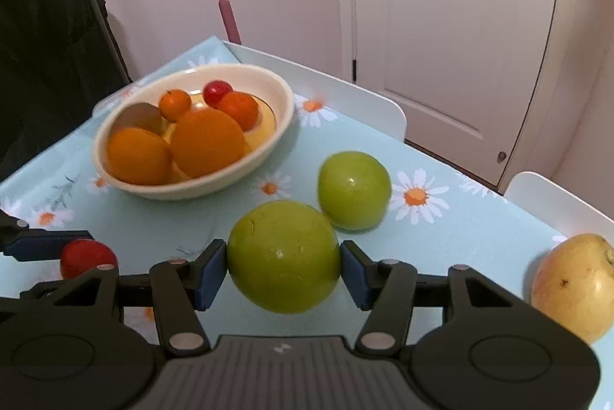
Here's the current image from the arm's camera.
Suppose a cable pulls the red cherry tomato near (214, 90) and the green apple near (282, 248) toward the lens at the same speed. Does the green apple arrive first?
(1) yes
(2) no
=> 1
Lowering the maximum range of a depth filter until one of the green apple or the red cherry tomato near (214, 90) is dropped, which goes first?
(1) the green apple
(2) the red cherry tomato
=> 2
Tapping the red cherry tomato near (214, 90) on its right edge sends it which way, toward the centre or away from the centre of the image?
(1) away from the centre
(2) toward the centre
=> 1
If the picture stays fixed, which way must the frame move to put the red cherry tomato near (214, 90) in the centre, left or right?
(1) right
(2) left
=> 2
